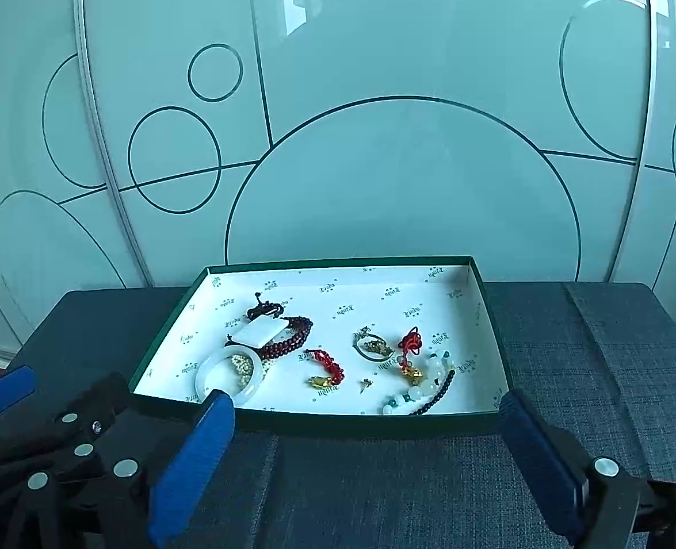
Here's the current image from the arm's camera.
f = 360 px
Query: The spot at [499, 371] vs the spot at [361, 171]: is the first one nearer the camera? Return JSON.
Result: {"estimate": true}
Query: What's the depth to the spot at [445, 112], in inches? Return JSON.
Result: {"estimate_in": 13.5}
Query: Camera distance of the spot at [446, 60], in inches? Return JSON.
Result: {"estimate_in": 12.2}
